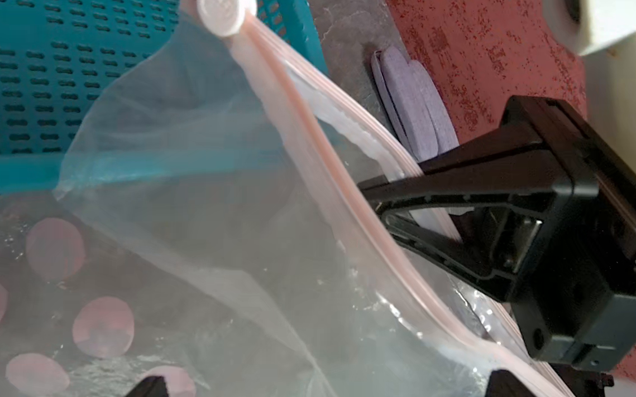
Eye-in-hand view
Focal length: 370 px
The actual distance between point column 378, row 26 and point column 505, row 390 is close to 580 mm.
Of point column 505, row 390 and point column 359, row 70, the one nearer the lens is point column 505, row 390.
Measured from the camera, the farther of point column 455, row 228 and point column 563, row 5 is point column 455, row 228.
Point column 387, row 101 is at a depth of 512 mm.
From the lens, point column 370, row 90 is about 518 mm away.
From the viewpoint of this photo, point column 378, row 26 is 582 mm away.
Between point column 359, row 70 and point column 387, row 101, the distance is 55 mm.
